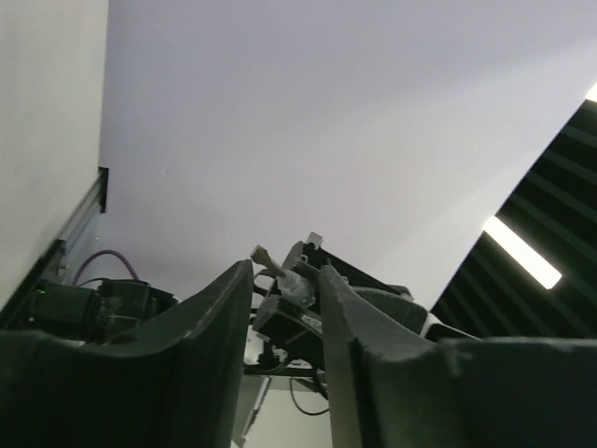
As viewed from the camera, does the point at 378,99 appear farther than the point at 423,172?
No

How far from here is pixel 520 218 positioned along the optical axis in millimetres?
2697

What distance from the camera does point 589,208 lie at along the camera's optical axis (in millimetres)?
2240

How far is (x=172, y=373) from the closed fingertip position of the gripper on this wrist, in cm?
8.9

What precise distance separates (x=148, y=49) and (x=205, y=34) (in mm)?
92

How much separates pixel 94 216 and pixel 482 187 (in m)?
0.802

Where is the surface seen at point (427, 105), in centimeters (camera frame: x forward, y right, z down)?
(69.4, 24.9, -23.4)

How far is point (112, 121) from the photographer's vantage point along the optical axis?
0.612 meters

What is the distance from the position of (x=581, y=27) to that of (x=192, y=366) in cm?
89.5

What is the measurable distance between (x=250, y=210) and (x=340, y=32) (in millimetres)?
364

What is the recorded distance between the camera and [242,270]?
0.434ft

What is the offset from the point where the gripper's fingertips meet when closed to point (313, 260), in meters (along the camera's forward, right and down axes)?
(0.089, 0.016, 0.004)

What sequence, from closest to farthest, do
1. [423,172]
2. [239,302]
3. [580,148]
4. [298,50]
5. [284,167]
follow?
[239,302] → [298,50] → [284,167] → [423,172] → [580,148]

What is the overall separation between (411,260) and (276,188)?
1.318ft

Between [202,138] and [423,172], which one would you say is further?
[423,172]

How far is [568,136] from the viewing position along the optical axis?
8.105 feet

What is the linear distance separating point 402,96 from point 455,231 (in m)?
0.376

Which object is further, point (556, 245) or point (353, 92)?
point (556, 245)

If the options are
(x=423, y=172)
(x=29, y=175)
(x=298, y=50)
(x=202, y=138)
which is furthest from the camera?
(x=423, y=172)

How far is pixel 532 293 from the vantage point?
252.1cm

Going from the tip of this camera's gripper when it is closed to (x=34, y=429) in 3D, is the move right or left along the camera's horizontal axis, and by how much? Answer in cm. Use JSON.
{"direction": "left", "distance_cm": 2.1}

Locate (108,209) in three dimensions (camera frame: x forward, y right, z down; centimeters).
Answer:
(69.6, -35.9, -3.6)

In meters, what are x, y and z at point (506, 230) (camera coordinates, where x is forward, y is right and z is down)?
(2.762, 1.597, 0.014)

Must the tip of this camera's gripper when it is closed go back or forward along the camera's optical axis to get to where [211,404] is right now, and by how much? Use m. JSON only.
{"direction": "back", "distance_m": 0.061}

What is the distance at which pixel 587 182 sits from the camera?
2283 mm

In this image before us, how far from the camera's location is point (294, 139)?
686 millimetres

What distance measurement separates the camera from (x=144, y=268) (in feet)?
2.570
